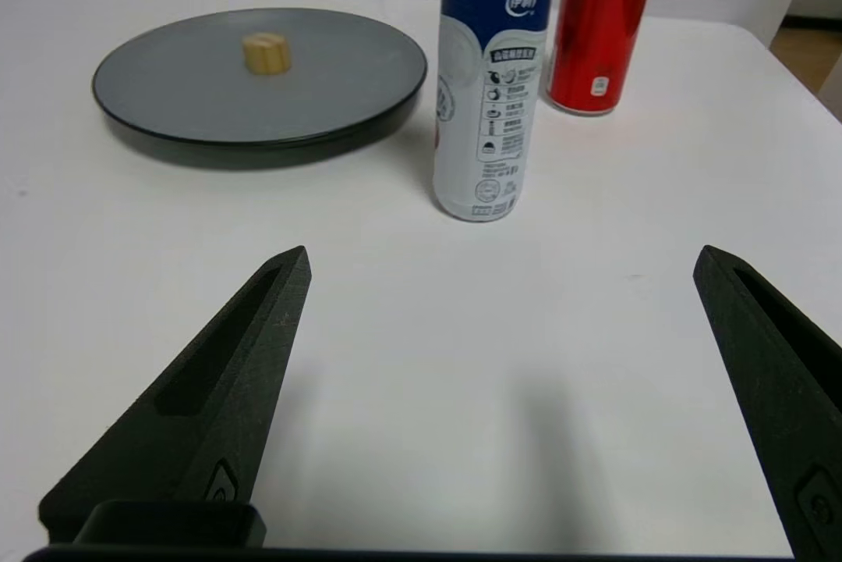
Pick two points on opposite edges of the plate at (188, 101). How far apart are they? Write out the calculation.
Real span: about 22.4 cm
Opposite edges: (93, 78), (424, 78)
Span in pixels = 424 - 93 = 331 px
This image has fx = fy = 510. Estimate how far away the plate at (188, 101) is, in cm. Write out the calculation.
Distance = focal length * real span / span in pixels = 510 * 22.4 / 331 = 34.5 cm
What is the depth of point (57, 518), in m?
0.063
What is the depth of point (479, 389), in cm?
20.8
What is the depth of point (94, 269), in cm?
24.5
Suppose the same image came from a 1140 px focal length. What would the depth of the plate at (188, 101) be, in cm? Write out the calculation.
Distance = focal length * real span / span in pixels = 1140 * 22.4 / 331 = 77.1 cm
